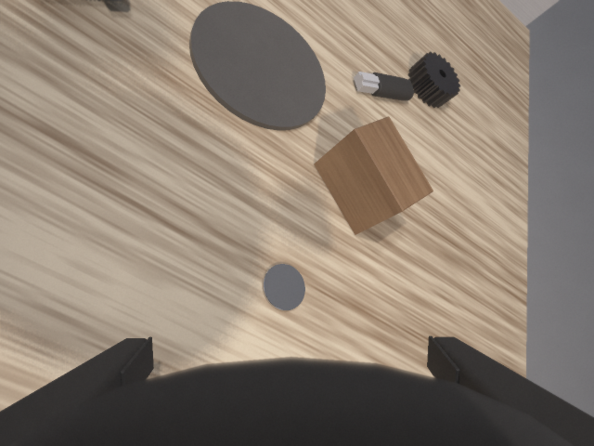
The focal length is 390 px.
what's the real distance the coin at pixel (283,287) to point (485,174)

22.4cm

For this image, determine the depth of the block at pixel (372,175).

20.2cm

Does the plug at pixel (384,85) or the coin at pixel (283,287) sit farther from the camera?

The plug

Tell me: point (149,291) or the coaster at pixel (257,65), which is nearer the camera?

Point (149,291)

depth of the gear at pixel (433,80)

30.0cm

